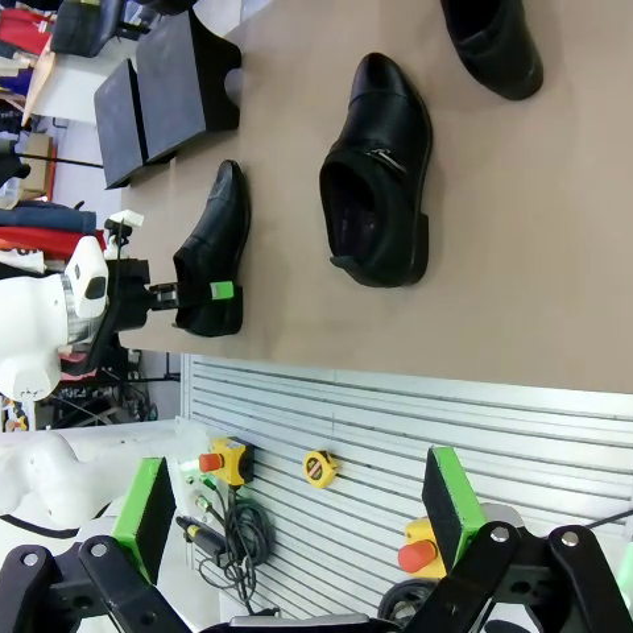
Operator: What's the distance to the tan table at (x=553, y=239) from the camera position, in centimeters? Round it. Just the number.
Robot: 38
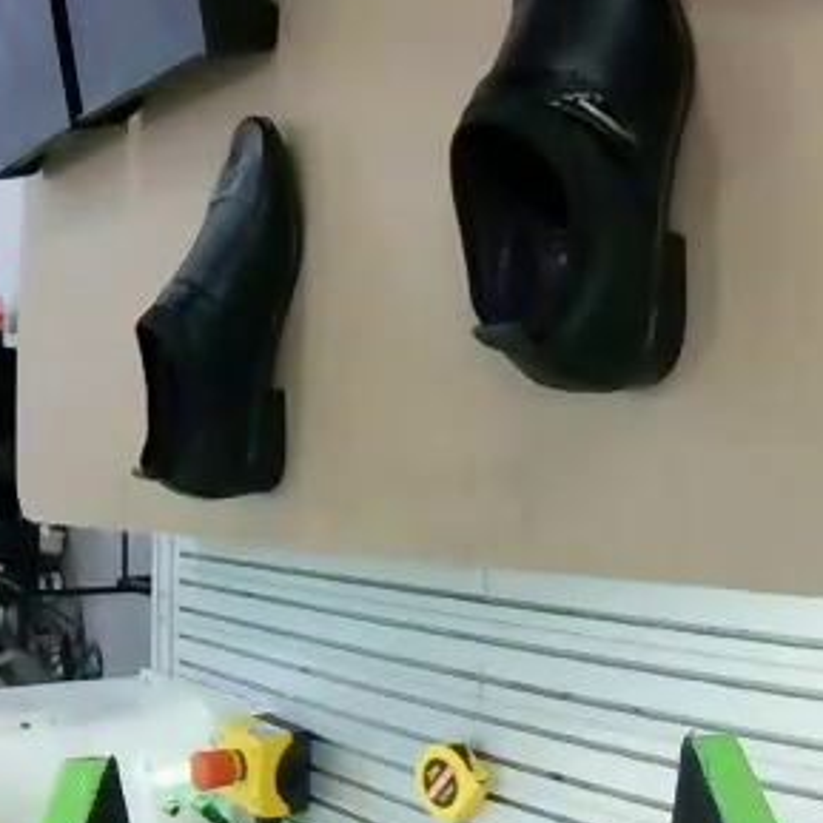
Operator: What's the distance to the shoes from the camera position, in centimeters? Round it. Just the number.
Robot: 68
